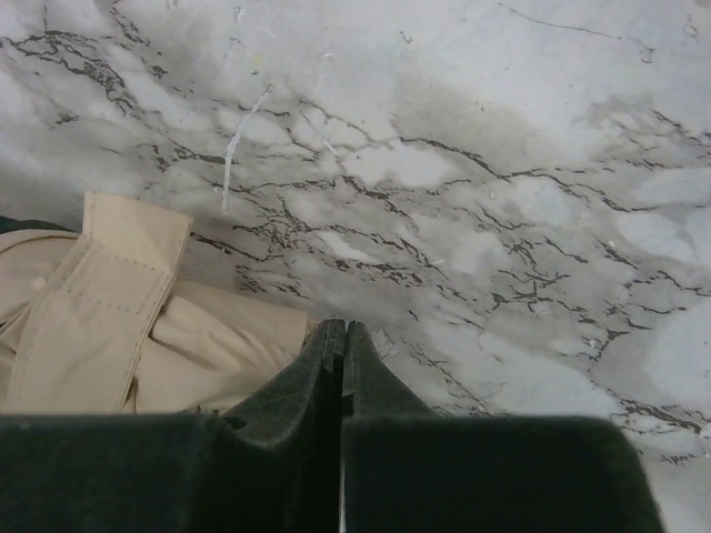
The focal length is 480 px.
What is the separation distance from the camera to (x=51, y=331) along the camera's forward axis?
0.12 meters

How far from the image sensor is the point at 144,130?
160mm

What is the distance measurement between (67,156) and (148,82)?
39 mm

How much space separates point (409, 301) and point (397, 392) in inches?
3.16

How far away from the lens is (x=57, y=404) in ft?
0.40

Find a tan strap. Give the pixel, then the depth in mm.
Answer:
(107, 300), 128 mm

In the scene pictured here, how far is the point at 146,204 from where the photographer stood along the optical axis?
0.14 m

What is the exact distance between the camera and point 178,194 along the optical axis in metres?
0.16

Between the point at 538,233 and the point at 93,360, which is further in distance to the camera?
the point at 538,233

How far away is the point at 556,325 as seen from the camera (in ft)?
0.54

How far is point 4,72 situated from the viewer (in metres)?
0.16

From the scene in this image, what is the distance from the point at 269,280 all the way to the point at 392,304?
0.143 ft

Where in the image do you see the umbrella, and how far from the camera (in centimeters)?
(56, 322), 12.3 centimeters

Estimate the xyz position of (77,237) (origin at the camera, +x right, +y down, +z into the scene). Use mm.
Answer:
(-82, -9, 142)

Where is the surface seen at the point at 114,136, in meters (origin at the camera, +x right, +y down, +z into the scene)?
(-0.080, -0.043, 0.161)

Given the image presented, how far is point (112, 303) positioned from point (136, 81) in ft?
0.25

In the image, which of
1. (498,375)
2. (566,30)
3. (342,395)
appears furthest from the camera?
(498,375)

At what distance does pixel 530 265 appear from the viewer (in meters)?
0.16

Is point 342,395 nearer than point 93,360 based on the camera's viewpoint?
Yes
